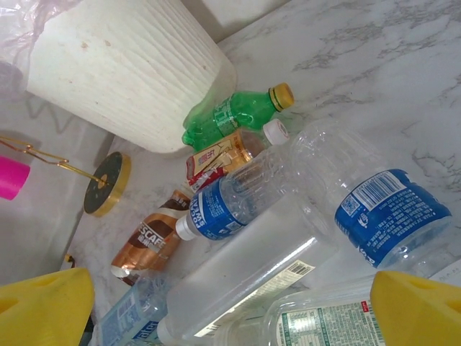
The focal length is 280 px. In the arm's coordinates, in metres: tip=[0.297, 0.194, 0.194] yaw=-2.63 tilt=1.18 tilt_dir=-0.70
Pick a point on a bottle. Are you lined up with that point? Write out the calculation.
Bottle: pixel (250, 109)
Where the gripper would land if lowered straight down: (360, 325)
Error right in the picture ≈ -0.075 m
Error up in the picture ≈ 0.244 m
Picture right, in the arm's axes = (cos(yaw), sin(yaw)) = (cos(-2.63), sin(-2.63)) = (-0.872, -0.490)
Picture up, in the arm's axes = (-sin(yaw), cos(yaw)) = (0.490, -0.872)
Move = error right × picture right + error up × picture up = -0.075 × (-0.872, -0.490) + 0.244 × (0.490, -0.872) = (0.185, -0.176) m
New position = tip + move = (0.297, 0.194) + (0.185, -0.176) = (0.482, 0.018) m
Distance to move = √(0.185² + (-0.176)²) = 0.255 m
Lined up (within 0.02 m)? 0.255 ≥ 0.02, so no
